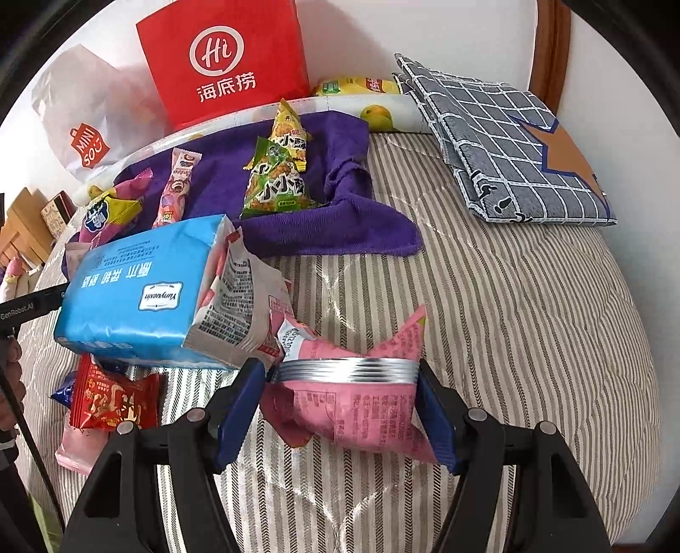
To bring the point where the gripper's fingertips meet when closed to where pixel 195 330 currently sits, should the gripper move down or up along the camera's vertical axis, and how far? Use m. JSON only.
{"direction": "up", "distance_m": 0.021}

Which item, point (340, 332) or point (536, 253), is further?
point (536, 253)

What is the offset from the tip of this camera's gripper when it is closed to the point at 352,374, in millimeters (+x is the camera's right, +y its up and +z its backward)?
(5, 9, 39)

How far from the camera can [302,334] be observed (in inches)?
4.43

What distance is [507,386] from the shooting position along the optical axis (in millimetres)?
132

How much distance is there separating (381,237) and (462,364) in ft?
0.34

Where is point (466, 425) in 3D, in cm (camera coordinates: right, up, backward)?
(4.0, -4.0, -6.7)

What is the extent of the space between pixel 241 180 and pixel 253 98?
0.17m

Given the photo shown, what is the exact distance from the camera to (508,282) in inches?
6.70

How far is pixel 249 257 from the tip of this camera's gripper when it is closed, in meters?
0.08

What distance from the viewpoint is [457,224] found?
20.4 centimetres

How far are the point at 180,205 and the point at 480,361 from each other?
0.30 metres

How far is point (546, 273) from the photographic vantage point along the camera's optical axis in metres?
0.17

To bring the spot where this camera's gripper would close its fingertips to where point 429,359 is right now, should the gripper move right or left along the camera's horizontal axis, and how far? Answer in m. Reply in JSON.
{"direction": "right", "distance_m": 0.055}

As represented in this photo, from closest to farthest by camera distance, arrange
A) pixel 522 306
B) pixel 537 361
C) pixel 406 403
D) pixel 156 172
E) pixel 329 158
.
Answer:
1. pixel 406 403
2. pixel 537 361
3. pixel 522 306
4. pixel 329 158
5. pixel 156 172

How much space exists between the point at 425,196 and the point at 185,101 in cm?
38.2

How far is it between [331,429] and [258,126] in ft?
1.11

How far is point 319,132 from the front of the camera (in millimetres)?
273

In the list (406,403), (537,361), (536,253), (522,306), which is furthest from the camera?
(536,253)

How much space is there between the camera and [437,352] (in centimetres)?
14.9

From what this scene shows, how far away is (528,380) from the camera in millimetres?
131

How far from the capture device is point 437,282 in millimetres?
175

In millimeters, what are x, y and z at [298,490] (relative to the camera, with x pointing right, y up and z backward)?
(-21, -105, -112)

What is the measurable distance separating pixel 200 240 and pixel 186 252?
11mm

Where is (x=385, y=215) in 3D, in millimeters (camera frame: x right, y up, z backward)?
(35, 57, -178)

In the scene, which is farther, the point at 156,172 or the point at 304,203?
the point at 156,172

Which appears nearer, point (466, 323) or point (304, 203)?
point (466, 323)
